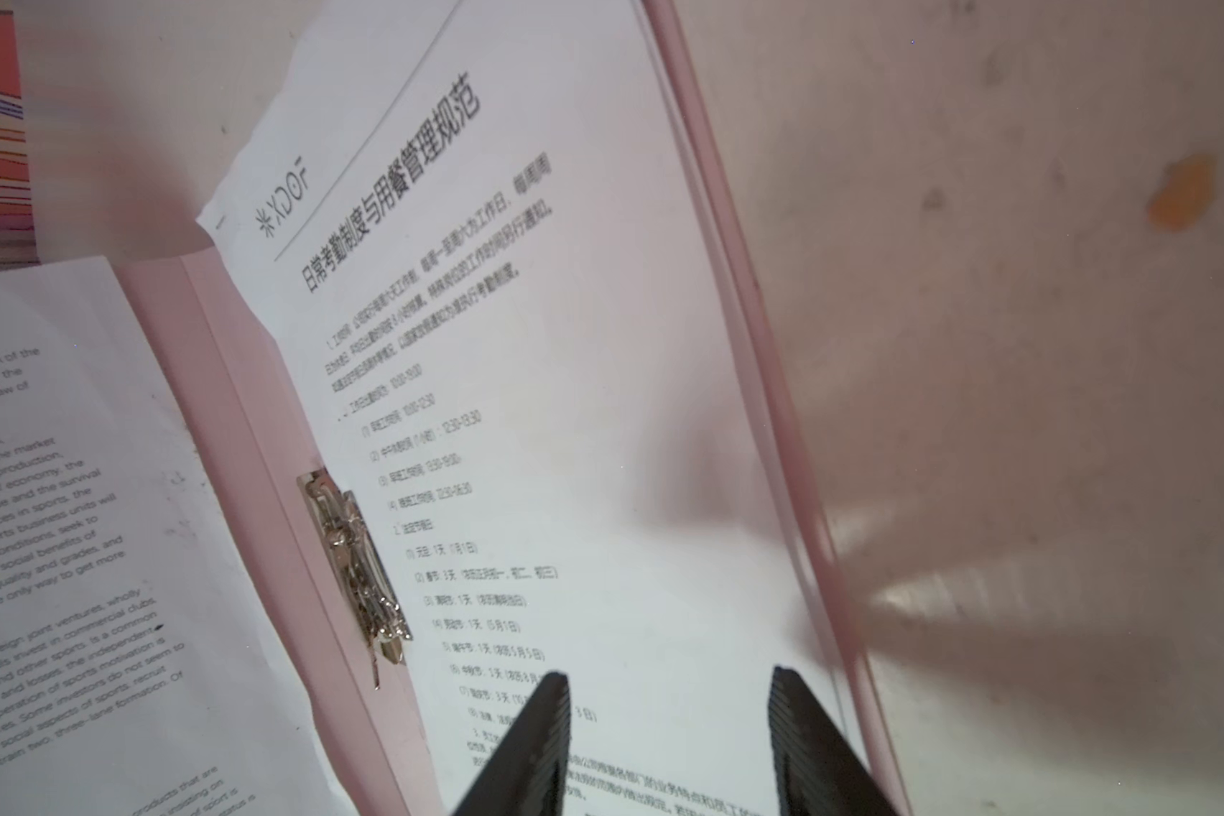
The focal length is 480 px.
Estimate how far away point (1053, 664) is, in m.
0.079
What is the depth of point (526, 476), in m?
0.138
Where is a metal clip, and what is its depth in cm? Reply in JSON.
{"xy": [341, 526], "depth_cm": 22.5}
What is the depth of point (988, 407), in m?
0.074
